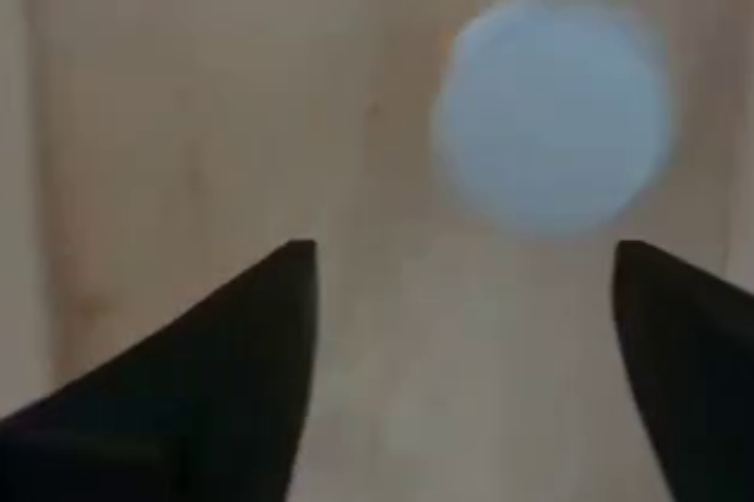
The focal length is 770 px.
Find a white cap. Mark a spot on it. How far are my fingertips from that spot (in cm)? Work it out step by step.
Where the fingertips would meet: at (479, 282), depth ≈ 11.0 cm
White cap: at (553, 141), depth ≈ 9.9 cm
Forward = object depth - fingertip depth = 9.9 - 11.0 = -1.1 cm
Right of the fingertips ≈ 0.9 cm
Down from the fingertips ≈ -2.0 cm
Straight-line distance = √(forward² + right² + down²) = √((-1.1)² + 0.9² + (-2.0)²) = 2.5 cm
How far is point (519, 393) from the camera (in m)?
0.17
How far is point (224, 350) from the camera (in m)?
0.07
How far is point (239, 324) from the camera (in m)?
0.08
